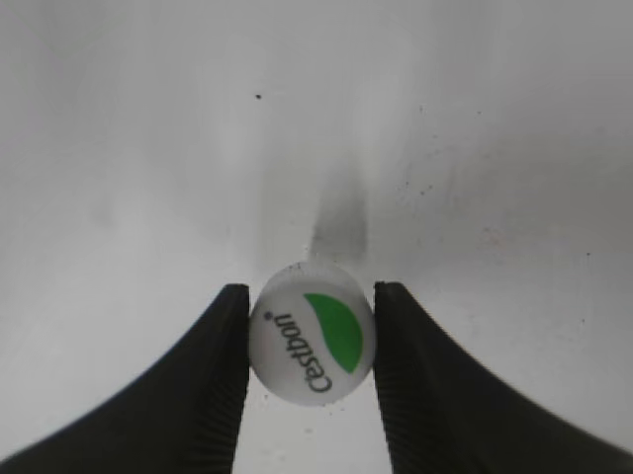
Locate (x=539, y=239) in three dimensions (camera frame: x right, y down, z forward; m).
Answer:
(0.059, 0.006, 0.132)

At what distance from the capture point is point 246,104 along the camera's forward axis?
13.1 cm

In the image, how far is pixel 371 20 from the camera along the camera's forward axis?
12.2cm

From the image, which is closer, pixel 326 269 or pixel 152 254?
pixel 326 269

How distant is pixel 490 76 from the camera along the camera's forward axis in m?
0.122

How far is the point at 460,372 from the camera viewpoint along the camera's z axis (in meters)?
0.080

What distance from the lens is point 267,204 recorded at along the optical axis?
13.9 cm

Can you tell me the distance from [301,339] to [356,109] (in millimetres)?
60

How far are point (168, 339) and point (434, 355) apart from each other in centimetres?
9.8

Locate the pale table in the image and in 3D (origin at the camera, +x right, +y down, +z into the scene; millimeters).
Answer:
(149, 148), at (-48, -20, 138)

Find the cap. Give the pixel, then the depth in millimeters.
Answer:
[314,342], 111 millimeters

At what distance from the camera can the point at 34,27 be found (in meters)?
0.131

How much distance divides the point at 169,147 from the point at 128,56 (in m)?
0.026

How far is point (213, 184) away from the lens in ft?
0.455

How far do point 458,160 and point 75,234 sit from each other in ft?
0.375

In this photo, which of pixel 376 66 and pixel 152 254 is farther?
pixel 152 254

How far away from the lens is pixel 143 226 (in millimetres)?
146

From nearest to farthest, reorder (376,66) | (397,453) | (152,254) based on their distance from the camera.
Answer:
1. (397,453)
2. (376,66)
3. (152,254)

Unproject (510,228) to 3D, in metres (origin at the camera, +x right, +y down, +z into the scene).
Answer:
(0.052, 0.003, 0.132)
